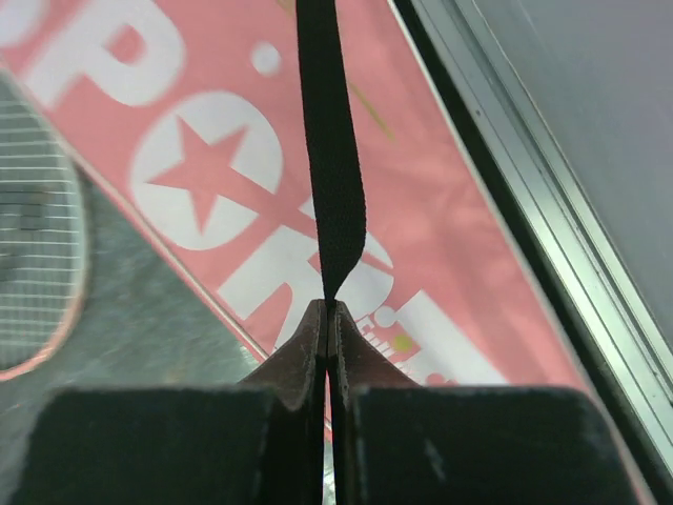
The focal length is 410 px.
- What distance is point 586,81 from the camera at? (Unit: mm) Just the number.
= 232
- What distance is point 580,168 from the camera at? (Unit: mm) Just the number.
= 244
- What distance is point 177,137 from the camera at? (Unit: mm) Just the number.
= 264
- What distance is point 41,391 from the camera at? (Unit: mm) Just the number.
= 312
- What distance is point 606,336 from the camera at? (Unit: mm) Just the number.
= 248
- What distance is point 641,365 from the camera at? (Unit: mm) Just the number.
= 242
